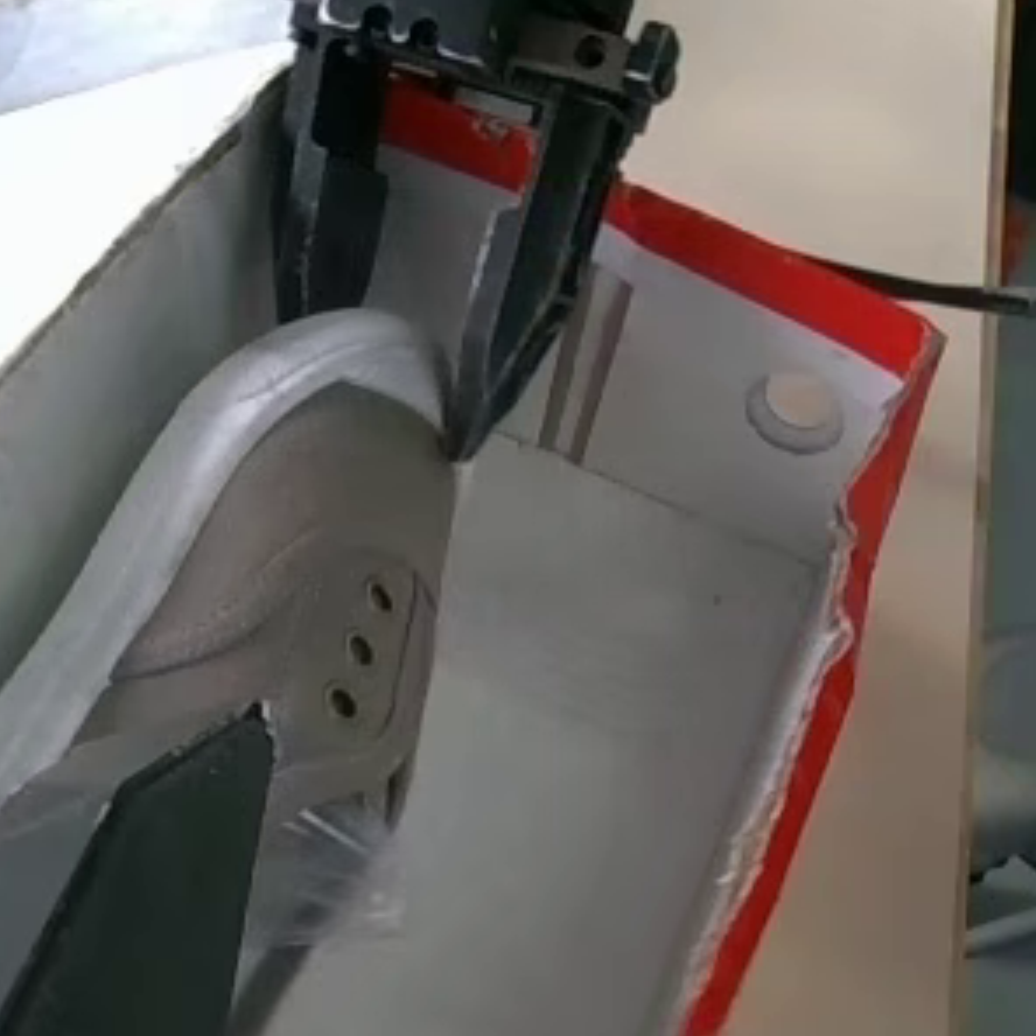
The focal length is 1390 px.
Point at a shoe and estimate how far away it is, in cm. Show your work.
Pixel: (267, 554)
Opposite edges: (75, 582), (399, 796)
Size in the image = √((399 − 75)² + (796 − 582)²) = 388 px
Physical size ≈ 5.9 cm
Distance from the camera = focal length × physical size ÷ size in the image = 1390 × 5.9 ÷ 388 = 21.1 cm
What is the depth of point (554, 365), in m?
0.29
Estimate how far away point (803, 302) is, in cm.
26.5
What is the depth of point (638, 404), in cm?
29.4
